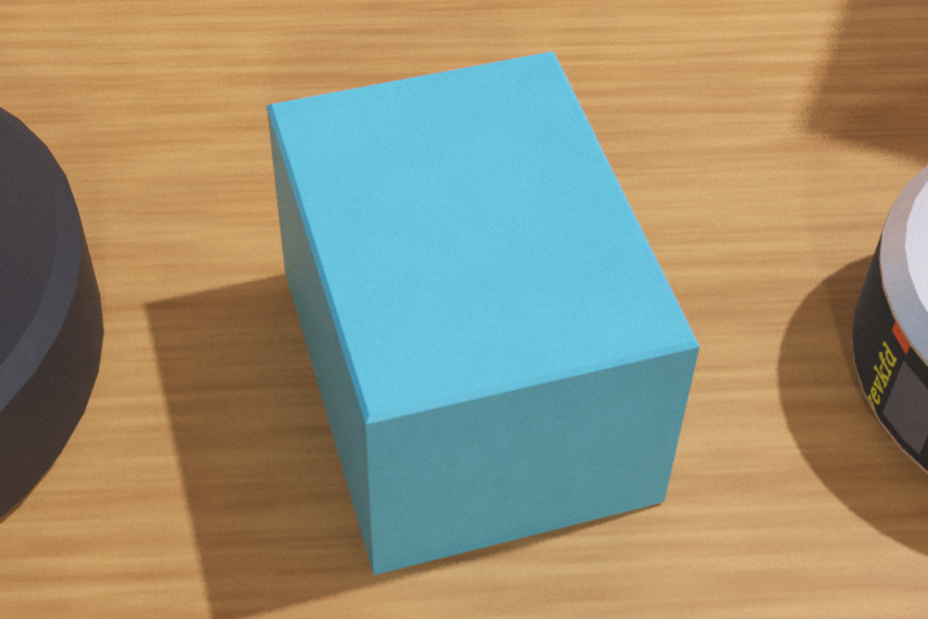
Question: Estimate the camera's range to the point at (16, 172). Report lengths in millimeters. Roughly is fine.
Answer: about 312 mm

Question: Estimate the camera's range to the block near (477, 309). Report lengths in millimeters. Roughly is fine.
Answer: about 269 mm

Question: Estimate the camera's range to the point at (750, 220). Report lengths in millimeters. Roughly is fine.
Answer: about 356 mm

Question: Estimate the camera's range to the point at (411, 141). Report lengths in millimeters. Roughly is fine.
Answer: about 295 mm

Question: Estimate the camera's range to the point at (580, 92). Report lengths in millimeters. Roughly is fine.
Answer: about 382 mm

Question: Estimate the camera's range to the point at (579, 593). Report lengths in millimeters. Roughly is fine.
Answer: about 294 mm

